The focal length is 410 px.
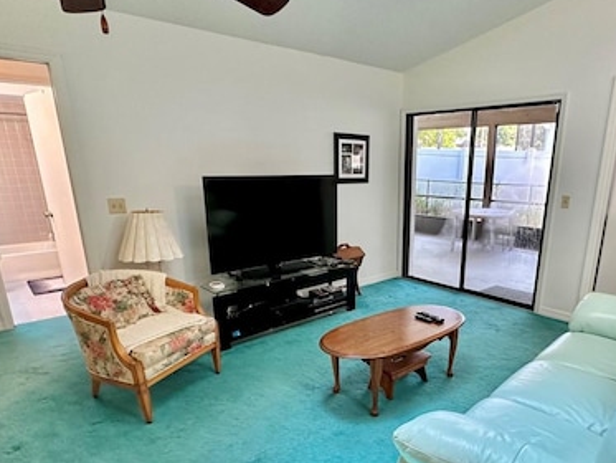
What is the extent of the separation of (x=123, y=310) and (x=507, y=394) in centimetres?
234

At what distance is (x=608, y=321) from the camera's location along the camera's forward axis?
6.84 feet

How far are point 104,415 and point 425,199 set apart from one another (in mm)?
4586

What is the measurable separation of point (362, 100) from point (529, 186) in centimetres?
208

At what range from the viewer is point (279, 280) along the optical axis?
11.8 feet

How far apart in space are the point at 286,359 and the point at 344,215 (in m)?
2.01

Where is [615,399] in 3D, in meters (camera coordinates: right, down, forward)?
(1.32, 0.71, 1.50)

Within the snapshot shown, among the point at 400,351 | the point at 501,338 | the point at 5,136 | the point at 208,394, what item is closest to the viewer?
the point at 400,351

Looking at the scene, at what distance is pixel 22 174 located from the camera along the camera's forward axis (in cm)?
650

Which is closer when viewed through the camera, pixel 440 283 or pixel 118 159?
pixel 118 159

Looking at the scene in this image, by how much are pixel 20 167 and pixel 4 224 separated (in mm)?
796

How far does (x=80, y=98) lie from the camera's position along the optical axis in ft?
10.8

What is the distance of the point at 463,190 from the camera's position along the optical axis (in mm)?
4634

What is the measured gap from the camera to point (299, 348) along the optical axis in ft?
10.8

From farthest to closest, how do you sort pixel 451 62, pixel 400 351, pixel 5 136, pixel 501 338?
pixel 5 136 > pixel 451 62 > pixel 501 338 > pixel 400 351

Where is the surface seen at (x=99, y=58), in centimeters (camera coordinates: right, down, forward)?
(-138, -114, 333)

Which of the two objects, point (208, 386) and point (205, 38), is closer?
point (208, 386)

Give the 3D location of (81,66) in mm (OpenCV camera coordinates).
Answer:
(-1480, -1065, 3287)

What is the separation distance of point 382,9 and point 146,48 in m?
1.81

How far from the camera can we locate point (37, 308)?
4662 millimetres

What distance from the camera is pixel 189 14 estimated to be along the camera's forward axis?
342 centimetres

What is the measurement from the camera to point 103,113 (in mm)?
3357

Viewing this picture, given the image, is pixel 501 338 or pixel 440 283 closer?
pixel 501 338
